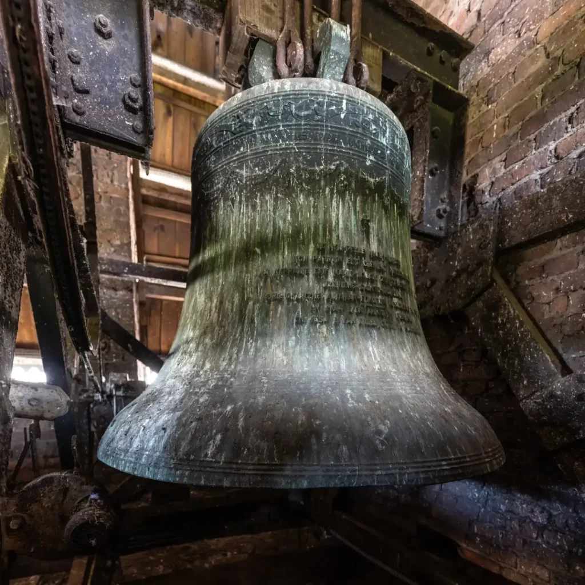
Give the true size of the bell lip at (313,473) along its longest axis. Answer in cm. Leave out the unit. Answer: 128.0
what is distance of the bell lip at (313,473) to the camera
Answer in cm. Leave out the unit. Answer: 169.9
